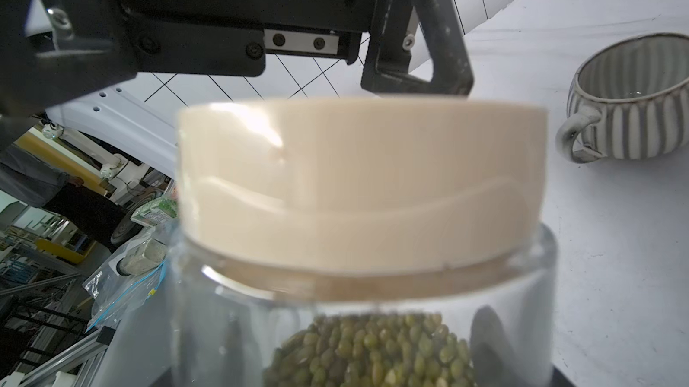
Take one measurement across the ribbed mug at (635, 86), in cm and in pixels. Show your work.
True size ≈ 11.1 cm
Edge pixels: (632, 38), (642, 159)
Size in the image = sqrt((642 - 632)^2 + (159 - 38)^2) = 121 px
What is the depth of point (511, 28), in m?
0.540
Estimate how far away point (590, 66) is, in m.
0.287
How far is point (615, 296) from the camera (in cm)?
22.8
